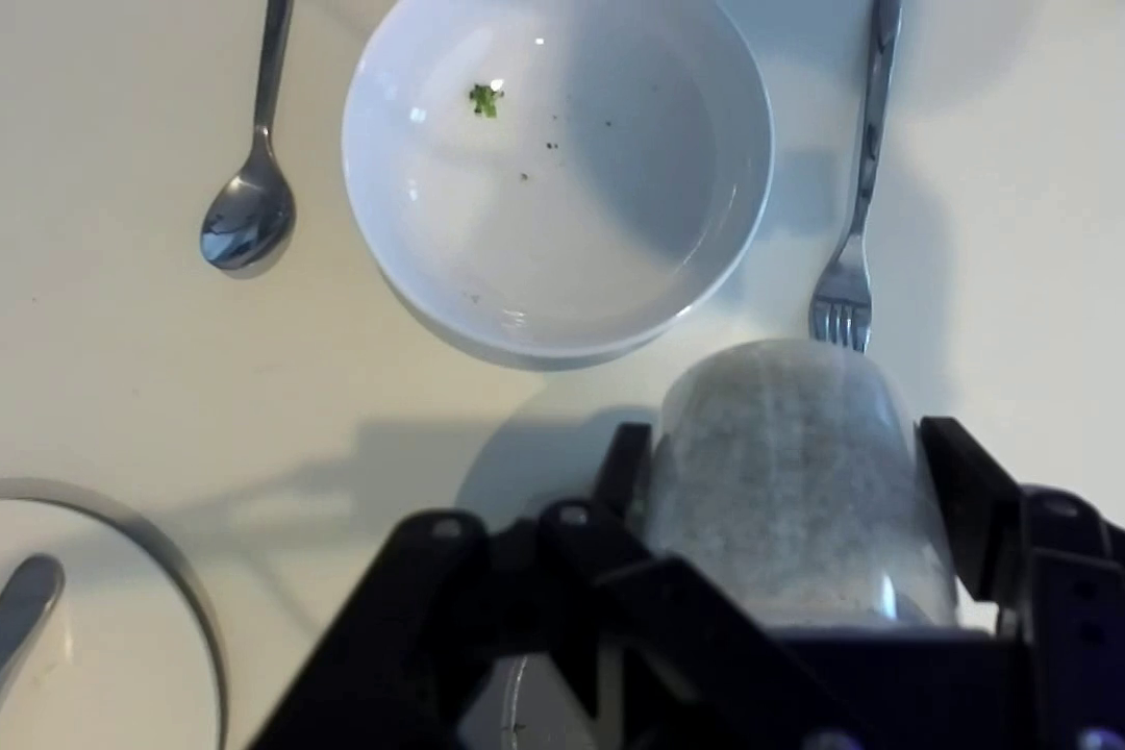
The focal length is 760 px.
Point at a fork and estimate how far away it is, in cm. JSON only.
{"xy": [843, 295], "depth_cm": 36.3}
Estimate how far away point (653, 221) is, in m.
0.360
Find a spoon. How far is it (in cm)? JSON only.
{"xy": [250, 215], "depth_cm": 35.3}
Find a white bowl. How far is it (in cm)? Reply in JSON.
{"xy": [555, 217], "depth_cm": 36.1}
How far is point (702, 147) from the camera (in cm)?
35.5
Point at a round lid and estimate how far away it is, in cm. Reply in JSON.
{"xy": [111, 689], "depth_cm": 34.0}
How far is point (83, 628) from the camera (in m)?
0.341
